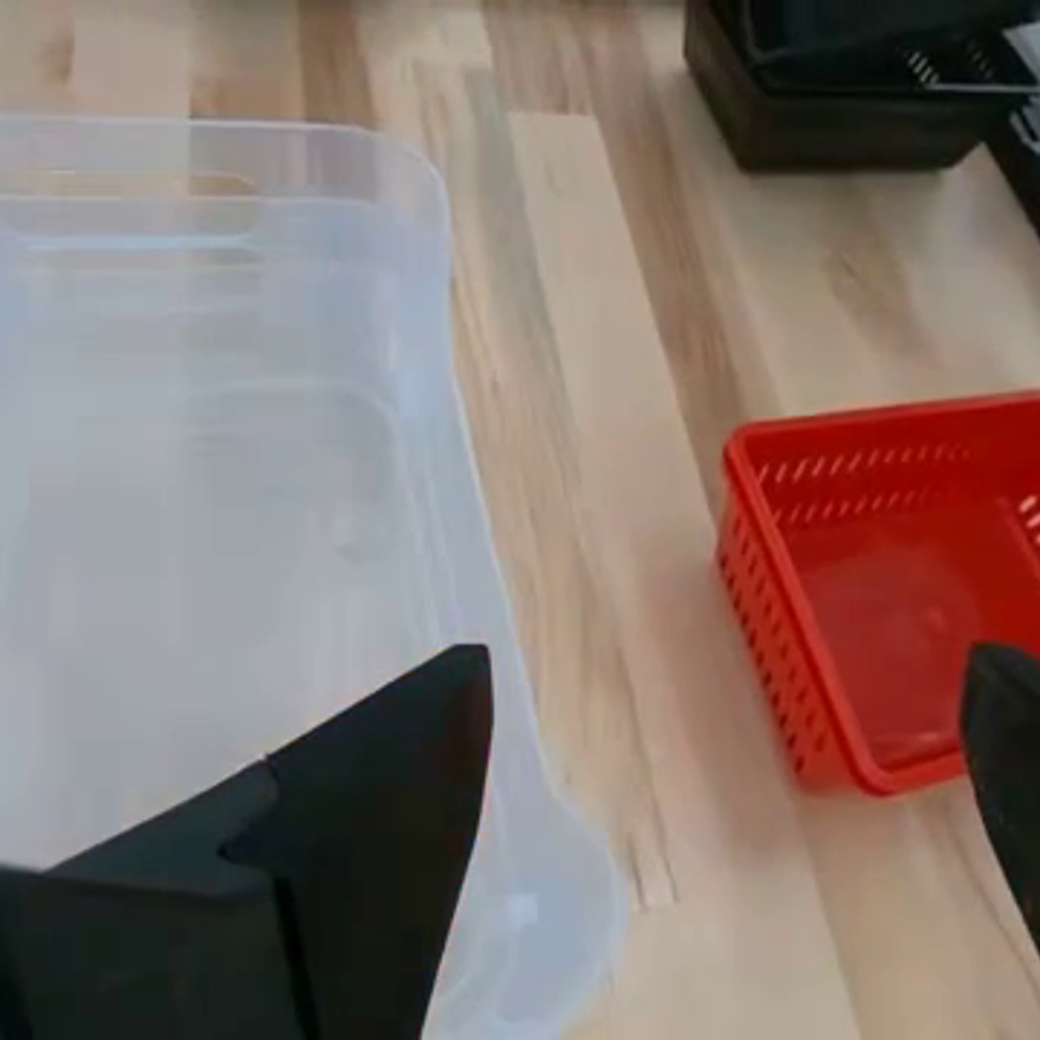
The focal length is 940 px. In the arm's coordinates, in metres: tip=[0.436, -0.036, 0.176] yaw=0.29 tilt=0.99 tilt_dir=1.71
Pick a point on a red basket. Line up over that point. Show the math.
Red basket: pixel (954, 524)
Going straight down, the gripper lands at: (522, 970)
Gap right in the image ≈ 0.153 m
Gap up in the image ≈ 0.161 m
Image right, in the arm's axes = (cos(yaw), sin(yaw)) = (cos(0.29), sin(0.29)) = (0.958, 0.286)
Image up, in the arm's axes = (-sin(yaw), cos(yaw)) = (-0.286, 0.958)
Move = gap right × image right + gap up × image up = 0.153 × (0.958, 0.286) + 0.161 × (-0.286, 0.958) = (0.101, 0.198) m
New position = tip + move = (0.436, -0.036) + (0.101, 0.198) = (0.537, 0.162) m
Length of the move = √(0.101² + 0.198²) = 0.222 m
Lined up to begin with (within 0.02 m)? 0.222 ≥ 0.02, so no
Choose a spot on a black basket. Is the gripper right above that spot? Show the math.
Black basket: pixel (891, 105)
Going straight down, the gripper lands at: (522, 970)
Gap right in the image ≈ 0.135 m
Gap up in the image ≈ 0.357 m
Image right, in the arm's axes = (cos(yaw), sin(yaw)) = (cos(0.29), sin(0.29)) = (0.958, 0.286)
Image up, in the arm's axes = (-sin(yaw), cos(yaw)) = (-0.286, 0.958)
Move = gap right × image right + gap up × image up = 0.135 × (0.958, 0.286) + 0.357 × (-0.286, 0.958) = (0.027, 0.381) m
New position = tip + move = (0.436, -0.036) + (0.027, 0.381) = (0.463, 0.345) m
Length of the move = √(0.027² + 0.381²) = 0.382 m
Lined up (within 0.02 m)? 0.382 ≥ 0.02, so no
